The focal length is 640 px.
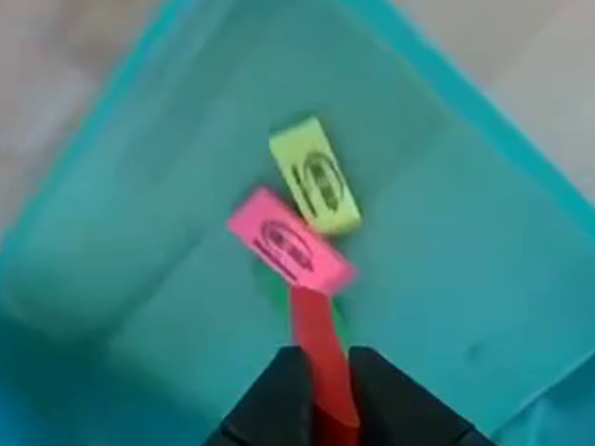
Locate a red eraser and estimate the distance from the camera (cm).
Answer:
(319, 362), 9.8 cm

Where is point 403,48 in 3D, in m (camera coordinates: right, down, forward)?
(0.037, -0.061, 0.231)

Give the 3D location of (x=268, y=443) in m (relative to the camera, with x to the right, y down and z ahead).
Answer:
(-0.003, 0.025, 0.069)

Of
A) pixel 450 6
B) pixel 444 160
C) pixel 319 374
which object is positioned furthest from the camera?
pixel 444 160

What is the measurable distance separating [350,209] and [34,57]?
12.4 centimetres

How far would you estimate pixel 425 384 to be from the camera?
0.302 m

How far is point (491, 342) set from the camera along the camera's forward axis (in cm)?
29.5

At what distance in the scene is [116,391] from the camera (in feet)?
0.914

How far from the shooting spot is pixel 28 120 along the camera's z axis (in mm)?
228

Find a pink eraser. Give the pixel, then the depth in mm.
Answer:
[289,246], 242 mm

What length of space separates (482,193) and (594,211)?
0.156 ft

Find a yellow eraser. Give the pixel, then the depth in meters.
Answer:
(313, 177), 0.239 meters

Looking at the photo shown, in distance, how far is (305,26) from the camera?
0.223 metres

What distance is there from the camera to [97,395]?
26.8cm

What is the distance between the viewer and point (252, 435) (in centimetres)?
7.1

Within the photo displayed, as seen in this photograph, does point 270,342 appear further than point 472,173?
Yes

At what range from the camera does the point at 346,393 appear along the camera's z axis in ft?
0.291

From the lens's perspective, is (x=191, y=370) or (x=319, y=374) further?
(x=191, y=370)

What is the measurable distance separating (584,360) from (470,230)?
0.099 meters

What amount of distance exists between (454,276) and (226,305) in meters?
0.099
